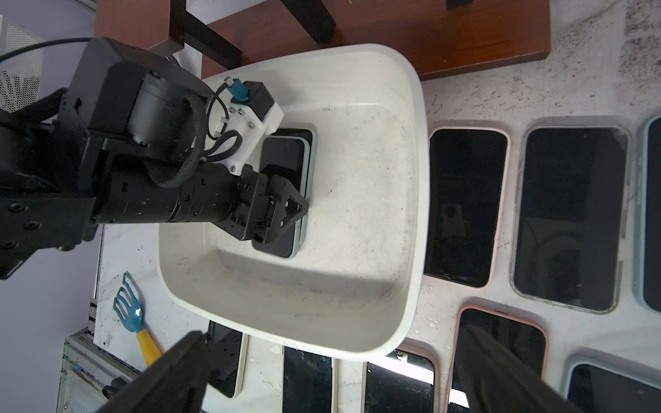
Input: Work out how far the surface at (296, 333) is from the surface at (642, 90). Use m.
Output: 0.377
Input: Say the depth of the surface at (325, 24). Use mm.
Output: 315
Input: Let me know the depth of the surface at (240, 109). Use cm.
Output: 27.0
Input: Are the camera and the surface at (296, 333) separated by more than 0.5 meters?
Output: No.
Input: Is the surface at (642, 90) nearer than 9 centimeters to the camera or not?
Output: No.
